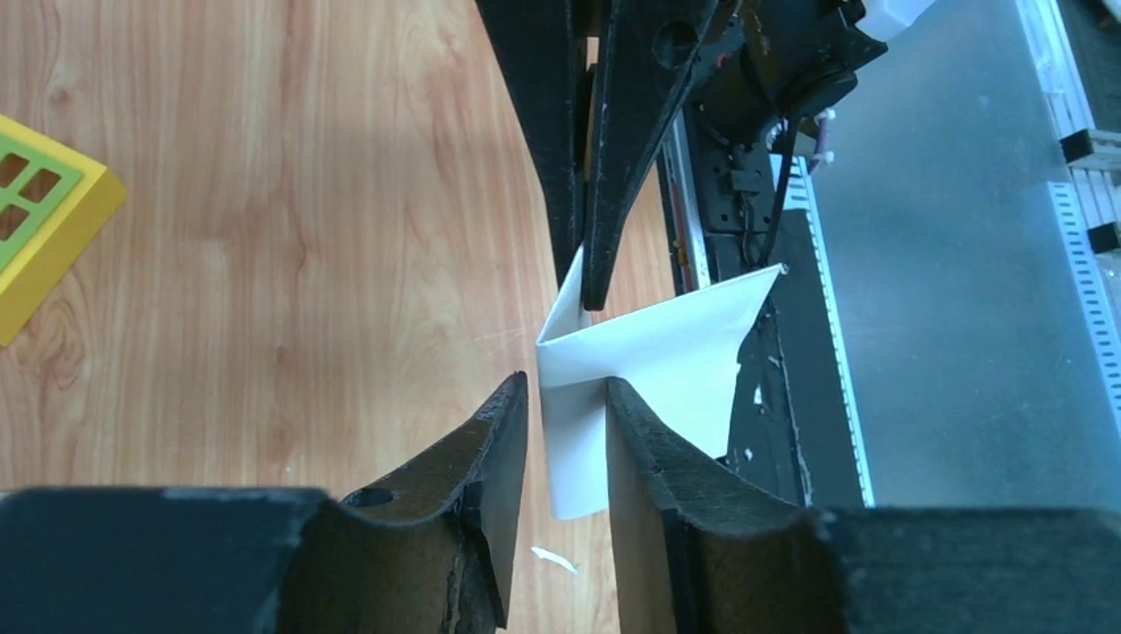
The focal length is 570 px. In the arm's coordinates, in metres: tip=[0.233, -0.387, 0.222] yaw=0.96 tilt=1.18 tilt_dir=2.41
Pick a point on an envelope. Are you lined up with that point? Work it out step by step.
Envelope: at (666, 346)
Going straight down, the gripper lands at: (565, 389)
Offset right in the image: about 0.023 m
Offset up in the image: about 0.010 m
Image right, in the arm's axes = (cos(yaw), sin(yaw)) = (cos(0.96), sin(0.96)) = (0.574, 0.819)
Image up, in the arm's axes = (-sin(yaw), cos(yaw)) = (-0.819, 0.574)
Move = offset right * image right + offset up * image up = 0.023 * (0.574, 0.819) + 0.010 * (-0.819, 0.574) = (0.005, 0.025) m
Target = tip + move = (0.233, -0.387) + (0.005, 0.025) = (0.238, -0.362) m
Distance to move = sqrt(0.005^2 + 0.025^2) = 0.025 m
Lined up (within 0.02 m)? 0.025 >= 0.02, so no
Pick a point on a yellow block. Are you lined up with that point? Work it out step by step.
Yellow block: at (72, 214)
Going straight down, the gripper lands at: (565, 389)
Offset right in the image: about -0.198 m
Offset up in the image: about 0.097 m
Image right, in the arm's axes = (cos(yaw), sin(yaw)) = (cos(0.96), sin(0.96)) = (0.574, 0.819)
Image up, in the arm's axes = (-sin(yaw), cos(yaw)) = (-0.819, 0.574)
Move = offset right * image right + offset up * image up = -0.198 * (0.574, 0.819) + 0.097 * (-0.819, 0.574) = (-0.193, -0.106) m
Target = tip + move = (0.233, -0.387) + (-0.193, -0.106) = (0.040, -0.493) m
Distance to move = sqrt((-0.193)^2 + (-0.106)^2) = 0.220 m
Lined up (within 0.02 m)? 0.220 >= 0.02, so no
